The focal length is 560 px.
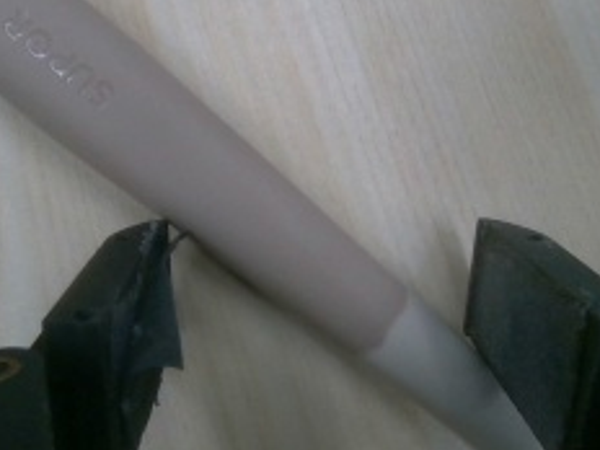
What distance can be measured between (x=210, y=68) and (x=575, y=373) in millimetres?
86

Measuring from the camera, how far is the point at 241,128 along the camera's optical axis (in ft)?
0.376

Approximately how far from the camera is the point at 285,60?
117 millimetres

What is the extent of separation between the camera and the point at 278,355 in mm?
110

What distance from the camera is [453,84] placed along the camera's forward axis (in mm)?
119

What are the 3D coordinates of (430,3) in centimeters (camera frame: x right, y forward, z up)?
(2.8, 12.1, 4.7)

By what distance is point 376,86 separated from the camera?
118mm

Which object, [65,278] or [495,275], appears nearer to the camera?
[495,275]

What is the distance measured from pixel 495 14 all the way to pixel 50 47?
0.090 metres

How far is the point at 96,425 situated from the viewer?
6.5cm

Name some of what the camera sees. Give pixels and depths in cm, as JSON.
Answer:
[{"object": "spatula handle", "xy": [197, 171], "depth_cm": 10.0}]

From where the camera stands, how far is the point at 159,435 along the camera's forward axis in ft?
0.349

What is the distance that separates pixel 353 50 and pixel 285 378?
0.225 ft

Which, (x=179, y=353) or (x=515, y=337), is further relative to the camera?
(x=179, y=353)

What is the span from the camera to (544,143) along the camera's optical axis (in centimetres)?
11.9

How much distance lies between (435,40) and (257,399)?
0.270 ft

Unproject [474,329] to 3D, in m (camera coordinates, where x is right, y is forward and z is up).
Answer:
(0.028, 0.092, -0.017)
